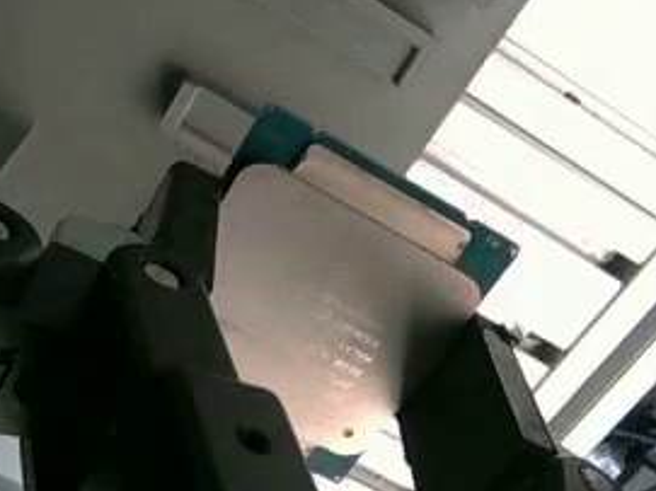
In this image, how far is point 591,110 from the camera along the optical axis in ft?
1.02

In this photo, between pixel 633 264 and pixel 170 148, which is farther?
pixel 633 264

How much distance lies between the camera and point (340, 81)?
0.29 meters

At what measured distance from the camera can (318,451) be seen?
15.6 centimetres

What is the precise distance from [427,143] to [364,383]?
16.6cm

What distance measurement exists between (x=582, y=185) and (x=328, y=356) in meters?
0.20

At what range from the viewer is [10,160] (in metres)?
0.28

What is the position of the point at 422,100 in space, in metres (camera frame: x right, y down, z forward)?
(0.028, -0.044, 0.299)

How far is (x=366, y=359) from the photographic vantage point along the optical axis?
148 mm

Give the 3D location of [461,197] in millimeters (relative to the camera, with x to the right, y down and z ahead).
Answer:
(43, -15, 321)

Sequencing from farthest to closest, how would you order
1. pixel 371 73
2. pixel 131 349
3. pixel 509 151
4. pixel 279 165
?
pixel 509 151 → pixel 371 73 → pixel 279 165 → pixel 131 349

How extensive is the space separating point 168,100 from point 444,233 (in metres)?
0.17

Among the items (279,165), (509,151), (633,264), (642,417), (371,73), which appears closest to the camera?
(279,165)

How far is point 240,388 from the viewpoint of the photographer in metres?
0.09

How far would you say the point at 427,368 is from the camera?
150mm

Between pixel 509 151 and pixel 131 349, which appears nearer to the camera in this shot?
pixel 131 349

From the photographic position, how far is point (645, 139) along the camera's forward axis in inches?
12.45

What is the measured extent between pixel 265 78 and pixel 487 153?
0.08 metres

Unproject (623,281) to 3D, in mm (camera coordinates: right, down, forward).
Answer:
(101, 13, 337)

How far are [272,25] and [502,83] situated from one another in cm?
7.4

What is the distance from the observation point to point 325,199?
0.451 ft
